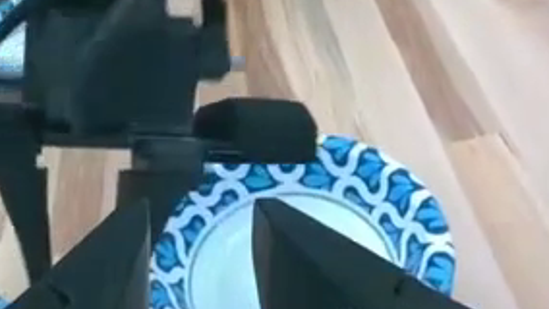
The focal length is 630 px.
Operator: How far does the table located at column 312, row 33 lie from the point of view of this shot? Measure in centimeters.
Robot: 60.9 centimeters
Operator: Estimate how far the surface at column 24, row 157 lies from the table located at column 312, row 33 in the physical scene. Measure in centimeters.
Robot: 41.3 centimeters
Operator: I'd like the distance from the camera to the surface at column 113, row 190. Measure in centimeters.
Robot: 51.6 centimeters
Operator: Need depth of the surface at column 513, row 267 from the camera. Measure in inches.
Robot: 16.5 inches
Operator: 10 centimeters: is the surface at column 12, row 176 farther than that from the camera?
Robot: yes
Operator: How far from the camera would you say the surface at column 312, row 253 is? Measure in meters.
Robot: 0.085 meters
